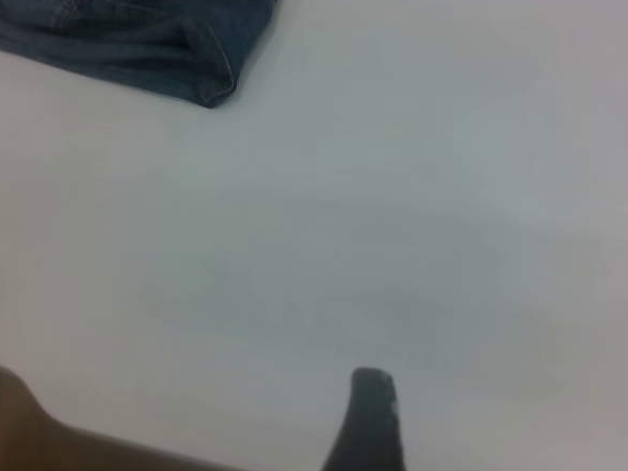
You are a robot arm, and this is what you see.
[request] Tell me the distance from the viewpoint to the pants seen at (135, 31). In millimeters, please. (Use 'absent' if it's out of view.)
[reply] 525 millimeters, roughly.
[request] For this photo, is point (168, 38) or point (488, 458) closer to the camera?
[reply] The nearer one is point (488, 458).
